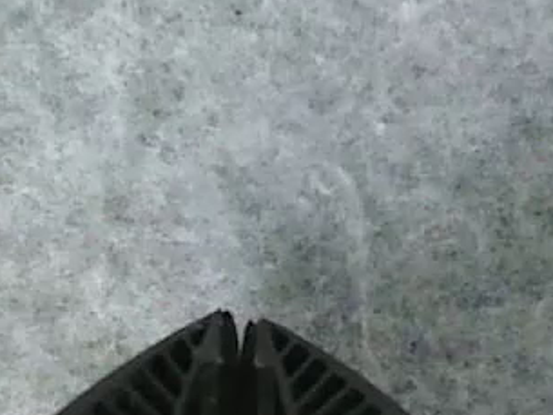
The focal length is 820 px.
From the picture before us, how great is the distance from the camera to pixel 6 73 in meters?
0.15

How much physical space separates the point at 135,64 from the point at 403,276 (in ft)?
0.20

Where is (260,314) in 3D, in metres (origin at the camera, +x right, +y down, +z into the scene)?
(-0.003, 0.018, 0.140)

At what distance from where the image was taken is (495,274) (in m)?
0.14

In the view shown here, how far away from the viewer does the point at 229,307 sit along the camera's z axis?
141mm

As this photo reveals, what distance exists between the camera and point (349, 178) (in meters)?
0.14

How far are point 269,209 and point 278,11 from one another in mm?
36

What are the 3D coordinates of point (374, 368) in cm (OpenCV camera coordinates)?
(1.7, 2.7, 13.7)

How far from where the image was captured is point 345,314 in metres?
0.14

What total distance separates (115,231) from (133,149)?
0.01 meters

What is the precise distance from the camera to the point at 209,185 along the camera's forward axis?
144 mm

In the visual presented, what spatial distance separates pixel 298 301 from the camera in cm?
14.0

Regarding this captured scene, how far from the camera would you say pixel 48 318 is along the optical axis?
0.473ft

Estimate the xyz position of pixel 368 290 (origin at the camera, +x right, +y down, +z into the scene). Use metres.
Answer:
(0.016, 0.014, 0.139)

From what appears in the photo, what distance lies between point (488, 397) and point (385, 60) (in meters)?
0.06

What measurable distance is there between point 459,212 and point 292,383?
46mm

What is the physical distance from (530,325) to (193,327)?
2.20 inches

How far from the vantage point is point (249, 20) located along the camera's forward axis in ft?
0.48
